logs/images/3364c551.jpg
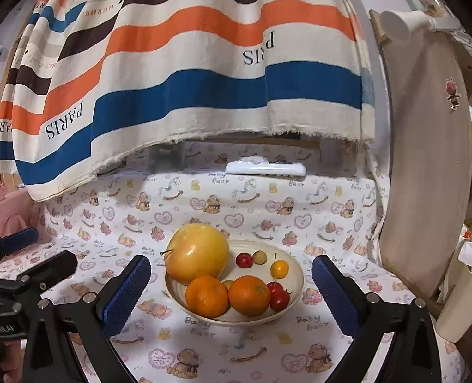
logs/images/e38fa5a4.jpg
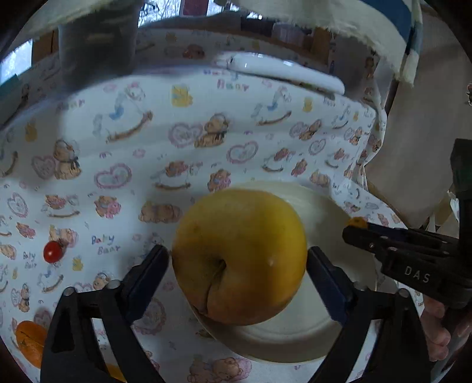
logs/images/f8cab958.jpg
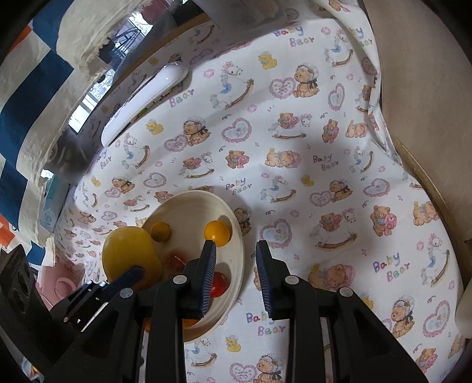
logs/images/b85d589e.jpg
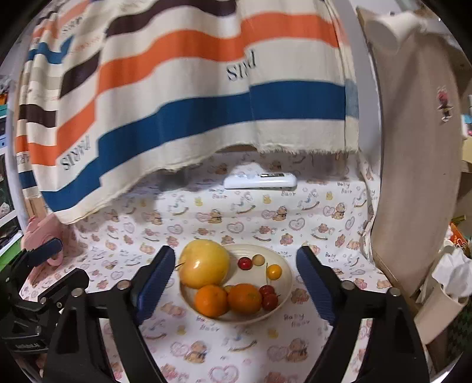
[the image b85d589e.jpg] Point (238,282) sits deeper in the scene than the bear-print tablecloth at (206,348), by 12 cm.
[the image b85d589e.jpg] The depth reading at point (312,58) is 19 cm.
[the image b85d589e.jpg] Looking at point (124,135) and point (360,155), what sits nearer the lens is point (124,135).
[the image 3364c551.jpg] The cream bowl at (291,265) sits 27 cm from the camera.
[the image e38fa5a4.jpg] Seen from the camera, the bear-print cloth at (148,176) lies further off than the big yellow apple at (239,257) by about 7 cm.
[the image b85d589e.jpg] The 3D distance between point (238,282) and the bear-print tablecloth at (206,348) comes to 14 cm.
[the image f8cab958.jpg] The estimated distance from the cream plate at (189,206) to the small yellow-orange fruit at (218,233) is 8 cm.
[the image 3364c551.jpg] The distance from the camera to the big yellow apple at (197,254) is 22 cm.
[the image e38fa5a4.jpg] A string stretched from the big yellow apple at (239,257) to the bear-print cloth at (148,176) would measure 12 cm.
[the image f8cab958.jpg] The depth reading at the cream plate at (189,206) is 24 cm.
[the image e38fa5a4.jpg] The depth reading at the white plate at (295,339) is 11 cm.
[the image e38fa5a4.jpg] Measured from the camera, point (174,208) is 20 cm away.
